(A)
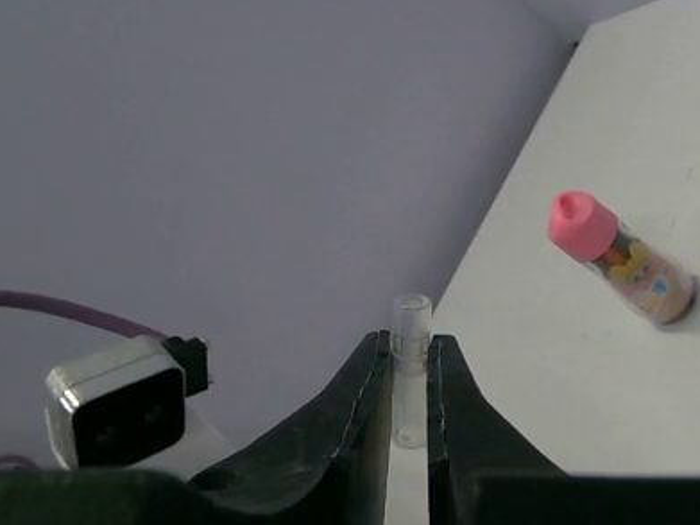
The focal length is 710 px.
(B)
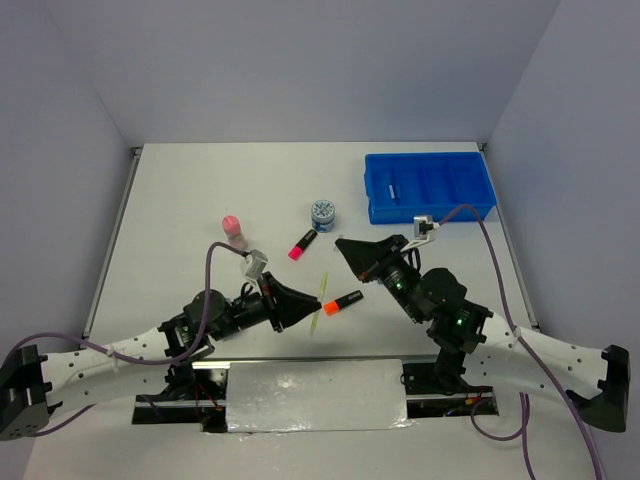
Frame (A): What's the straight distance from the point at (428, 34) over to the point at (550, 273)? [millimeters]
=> ~370 mm
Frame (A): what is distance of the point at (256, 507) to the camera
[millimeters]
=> ~62 mm
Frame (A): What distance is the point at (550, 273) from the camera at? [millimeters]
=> ~665 mm
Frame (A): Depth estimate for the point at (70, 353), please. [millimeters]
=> ~722 mm
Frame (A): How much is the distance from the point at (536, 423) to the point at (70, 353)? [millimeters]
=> ~454 mm
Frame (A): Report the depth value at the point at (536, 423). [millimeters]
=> ~565 mm
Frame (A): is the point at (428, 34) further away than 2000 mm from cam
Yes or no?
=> no
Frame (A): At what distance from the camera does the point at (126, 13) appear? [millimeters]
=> ~742 mm
